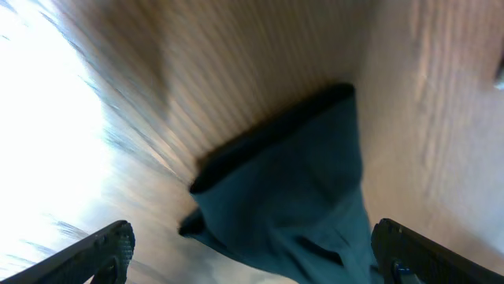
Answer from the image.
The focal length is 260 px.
Do you know how far the fingertips are from the dark fabric at (280, 216)? Give it in centimeters. Roughly is fine. -> 10 cm
